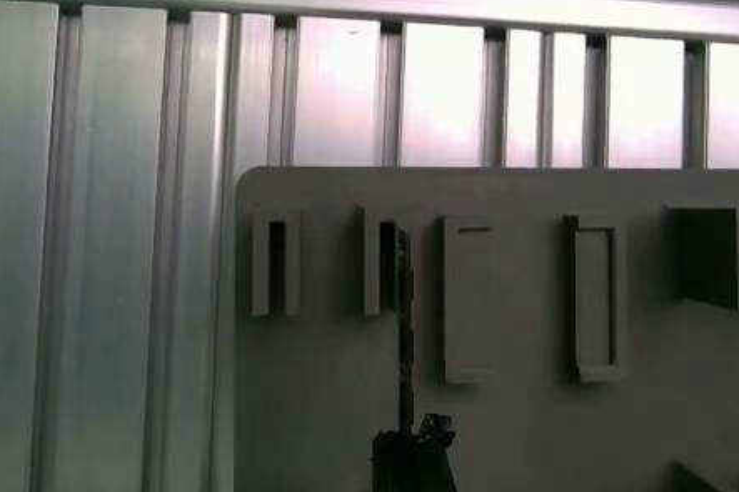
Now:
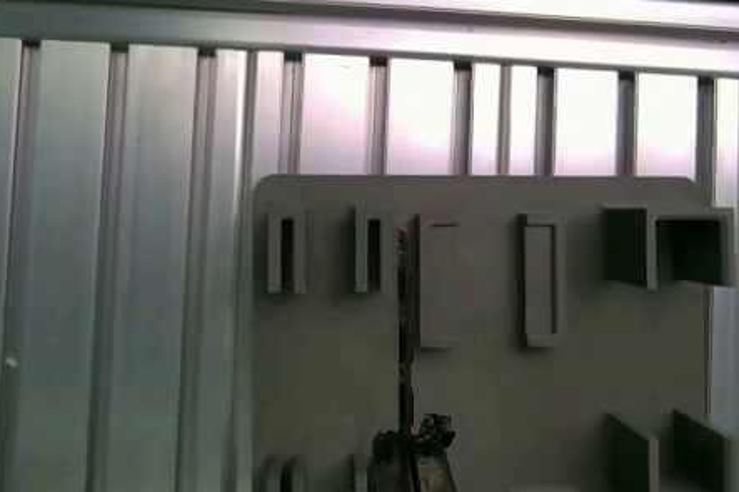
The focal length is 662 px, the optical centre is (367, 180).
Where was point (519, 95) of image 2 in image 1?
[564, 70]
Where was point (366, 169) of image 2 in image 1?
[376, 159]
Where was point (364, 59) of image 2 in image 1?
[374, 24]
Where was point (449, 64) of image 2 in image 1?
[478, 31]
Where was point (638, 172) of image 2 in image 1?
[709, 164]
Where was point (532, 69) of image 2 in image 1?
[580, 37]
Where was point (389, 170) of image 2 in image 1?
[404, 161]
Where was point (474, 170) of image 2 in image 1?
[509, 162]
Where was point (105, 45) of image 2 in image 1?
[53, 7]
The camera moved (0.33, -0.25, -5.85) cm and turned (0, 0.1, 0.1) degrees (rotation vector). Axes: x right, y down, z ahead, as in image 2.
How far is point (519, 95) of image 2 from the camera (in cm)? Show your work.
In image 1: (564, 70)
Lens distortion: small
With the camera's turn undone = (564, 70) rotated by (0, -0.1, -0.1) degrees = (563, 70)
Shift in x = 563 - 519 = 44 px
Pixels from centre = 563 - 367 = 196 px
Depth = (focal length * move right - pixels from centre * move ahead) / shift = (662 * 0.33 - 196 * (-5.85)) / 44 = (218.46 - (-1146.6)) / 44 = 1365.06 / 44 = 31.0 cm
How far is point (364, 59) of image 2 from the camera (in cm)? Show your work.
In image 1: (374, 24)
Lens distortion: small
With the camera's turn undone = (374, 24) rotated by (0, -0.1, -0.1) degrees = (373, 24)
Shift in y = 24 - 59 = -35 px
Pixels from centre = 24 - 180 = -156 px
Depth = (focal length * move down - pixels from centre * move ahead) / shift = (662 * (-0.25) - (-156) * (-5.85)) / (-35) = (-165.5 - 912.6) / (-35) = -1078.1 / (-35) = 30.8 cm
